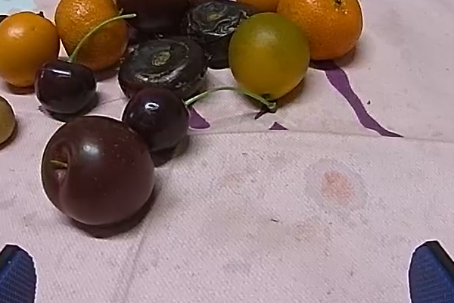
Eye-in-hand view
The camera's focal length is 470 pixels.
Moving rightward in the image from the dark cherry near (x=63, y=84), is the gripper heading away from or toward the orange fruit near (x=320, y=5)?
Toward.

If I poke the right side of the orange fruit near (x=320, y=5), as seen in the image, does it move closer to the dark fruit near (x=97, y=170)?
Yes.

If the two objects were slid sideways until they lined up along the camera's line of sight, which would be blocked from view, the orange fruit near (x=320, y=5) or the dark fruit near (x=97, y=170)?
The orange fruit.

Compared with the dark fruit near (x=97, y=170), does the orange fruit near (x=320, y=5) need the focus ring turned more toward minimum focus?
No.

